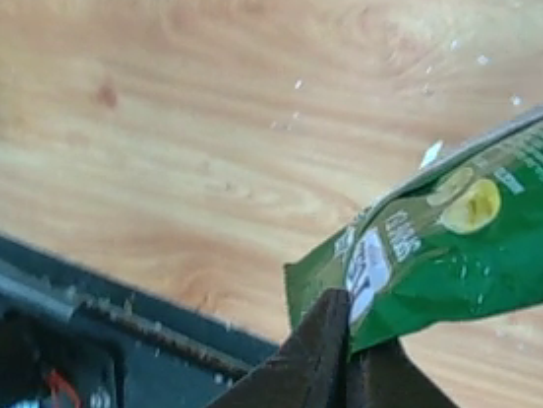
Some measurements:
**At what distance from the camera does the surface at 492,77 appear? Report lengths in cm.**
~29 cm

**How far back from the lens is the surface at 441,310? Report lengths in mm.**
~122 mm

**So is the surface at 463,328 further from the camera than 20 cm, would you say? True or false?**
True

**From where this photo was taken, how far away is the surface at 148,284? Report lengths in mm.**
~475 mm

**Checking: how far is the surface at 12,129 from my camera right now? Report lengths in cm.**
~53 cm

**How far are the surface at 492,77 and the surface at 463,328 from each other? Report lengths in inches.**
~4 in

